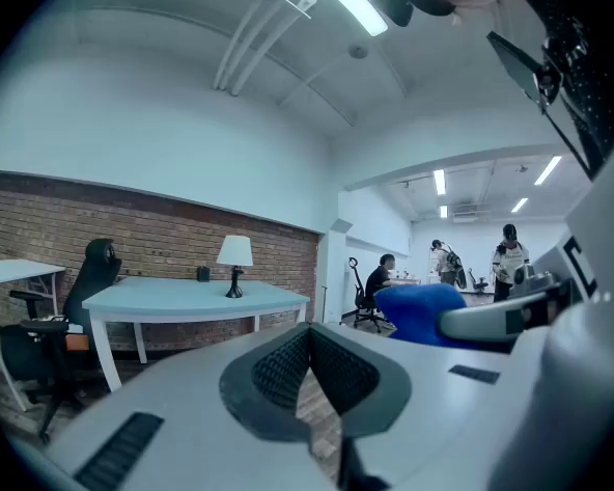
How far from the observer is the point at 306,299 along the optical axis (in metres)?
1.040

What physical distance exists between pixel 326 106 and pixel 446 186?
364.5cm

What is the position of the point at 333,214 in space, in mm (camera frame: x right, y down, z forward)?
(372, -439, 2155)

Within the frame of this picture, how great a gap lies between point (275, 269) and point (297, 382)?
5.836 ft

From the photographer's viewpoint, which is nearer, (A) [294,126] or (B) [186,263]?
(B) [186,263]

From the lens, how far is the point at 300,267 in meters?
2.082

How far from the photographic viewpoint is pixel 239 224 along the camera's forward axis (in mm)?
1537

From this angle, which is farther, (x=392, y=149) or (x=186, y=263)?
(x=392, y=149)

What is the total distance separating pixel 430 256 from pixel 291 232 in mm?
5774

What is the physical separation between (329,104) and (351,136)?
62.5 cm

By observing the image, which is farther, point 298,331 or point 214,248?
point 214,248

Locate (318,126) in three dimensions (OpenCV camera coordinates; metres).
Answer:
(0.194, -1.974, 2.208)

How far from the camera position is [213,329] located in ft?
4.276

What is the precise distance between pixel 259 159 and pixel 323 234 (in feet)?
4.269

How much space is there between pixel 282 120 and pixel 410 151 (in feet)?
5.568

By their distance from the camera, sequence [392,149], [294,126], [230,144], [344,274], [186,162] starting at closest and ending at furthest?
1. [186,162]
2. [230,144]
3. [392,149]
4. [294,126]
5. [344,274]

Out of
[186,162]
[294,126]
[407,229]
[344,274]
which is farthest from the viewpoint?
[407,229]

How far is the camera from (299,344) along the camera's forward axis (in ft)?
0.308

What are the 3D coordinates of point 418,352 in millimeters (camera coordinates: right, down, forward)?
(53, 51, 56)

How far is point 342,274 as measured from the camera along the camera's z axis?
239.3cm

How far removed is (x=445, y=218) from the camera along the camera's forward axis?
4.720m

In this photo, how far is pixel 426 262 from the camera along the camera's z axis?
5122 mm

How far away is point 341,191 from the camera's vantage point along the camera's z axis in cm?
220.6
